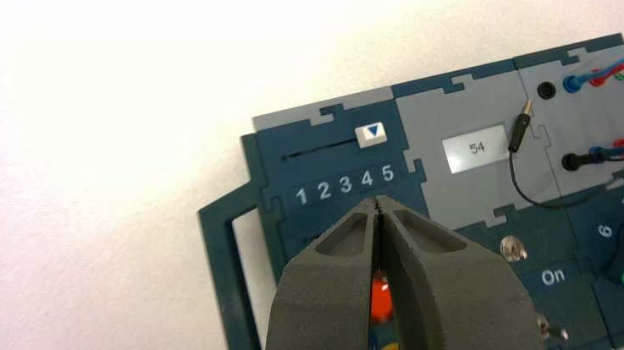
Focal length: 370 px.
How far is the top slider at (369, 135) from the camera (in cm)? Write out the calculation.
Real size ~ 1.9 cm
Edge pixels: (356, 139), (384, 131)
Apparent size = sqrt((384 - 356)**2 + (139 - 131)**2) = 29 px
Depth = focal length * real size / apparent size = 370 * 1.9 / 29 = 24.2 cm
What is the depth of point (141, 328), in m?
0.295
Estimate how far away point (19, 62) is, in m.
0.316
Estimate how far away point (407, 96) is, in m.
0.261
